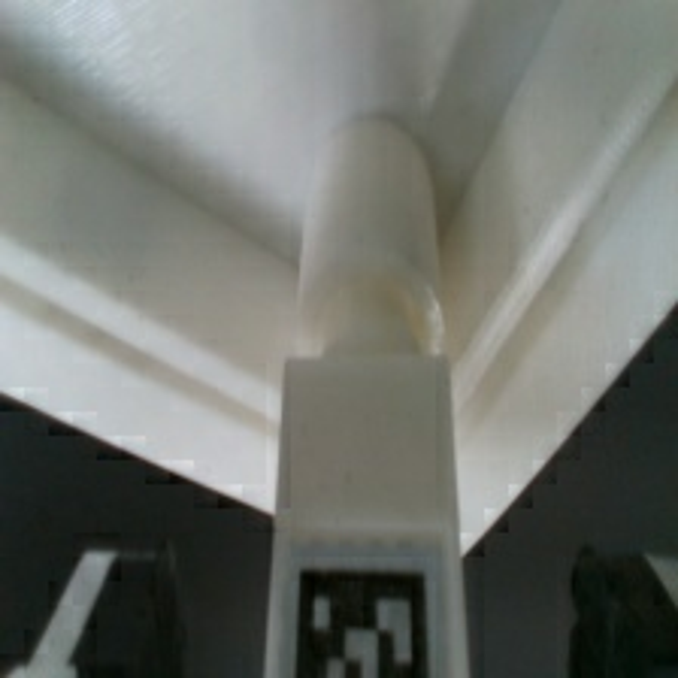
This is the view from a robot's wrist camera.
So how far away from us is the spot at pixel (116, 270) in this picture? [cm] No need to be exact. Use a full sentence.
In camera coordinates, the spot at pixel (116, 270) has a depth of 11 cm.
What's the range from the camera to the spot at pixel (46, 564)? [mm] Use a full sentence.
The distance between the lens and the spot at pixel (46, 564) is 221 mm.
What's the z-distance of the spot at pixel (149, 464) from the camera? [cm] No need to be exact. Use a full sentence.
From the lens, the spot at pixel (149, 464) is about 18 cm away.
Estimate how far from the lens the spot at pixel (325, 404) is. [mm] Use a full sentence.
The z-distance from the camera to the spot at pixel (325, 404) is 84 mm.
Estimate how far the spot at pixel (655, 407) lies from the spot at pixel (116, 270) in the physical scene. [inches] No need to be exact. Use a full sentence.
The spot at pixel (655, 407) lies at a distance from the spot at pixel (116, 270) of about 6 in.
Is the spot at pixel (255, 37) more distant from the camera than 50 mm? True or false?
True.
